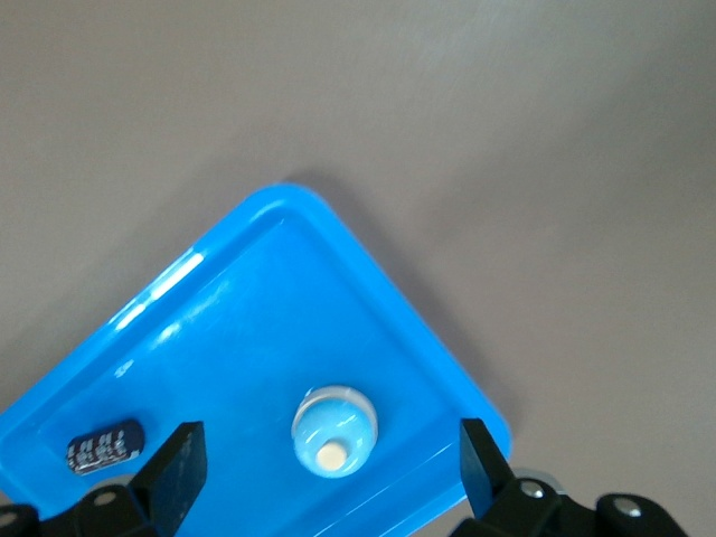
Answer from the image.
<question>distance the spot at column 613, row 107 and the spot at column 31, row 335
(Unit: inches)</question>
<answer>18.0 inches</answer>
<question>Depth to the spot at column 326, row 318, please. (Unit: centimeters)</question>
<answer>32.1 centimeters</answer>
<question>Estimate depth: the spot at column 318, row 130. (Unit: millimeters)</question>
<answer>298 millimeters</answer>
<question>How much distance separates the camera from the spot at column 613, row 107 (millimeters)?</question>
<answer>289 millimeters</answer>
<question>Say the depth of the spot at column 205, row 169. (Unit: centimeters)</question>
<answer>30.6 centimeters</answer>
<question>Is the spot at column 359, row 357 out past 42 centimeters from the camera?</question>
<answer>no</answer>
